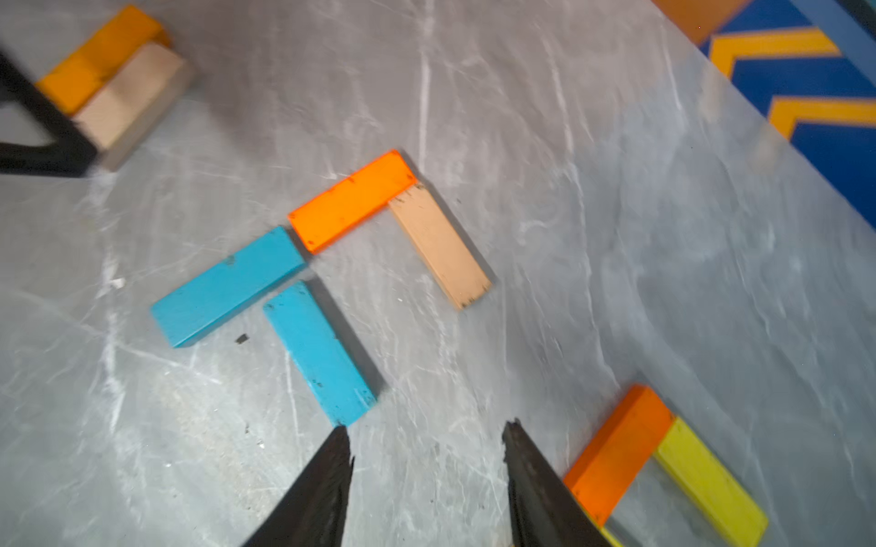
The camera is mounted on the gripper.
- Teleop check — nudging the hand 72 millimetres forward, would it still be short of the teal-blue wooden plank located at (208, 301)? Return a boolean.
= true
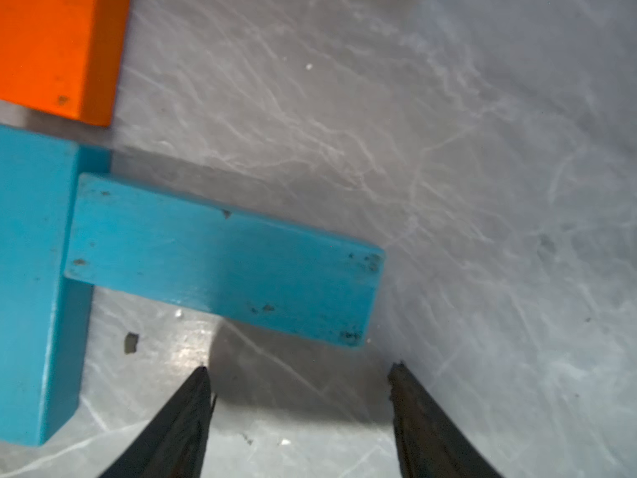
- Teleop check — nudging the hand 48 millimetres forward, would it still be short of the orange block located at (53, 22)? Return a boolean.
= false
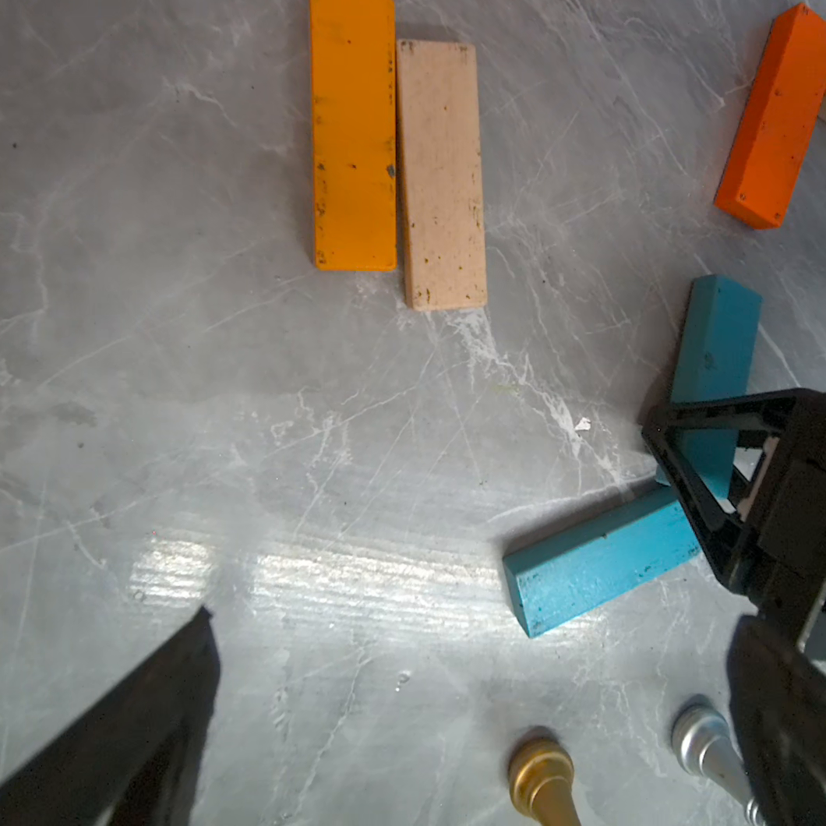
- Teleop check — nudging the hand 84 millimetres forward, would it still be short of the orange-yellow block located at (351, 19)? Return a boolean.
= true
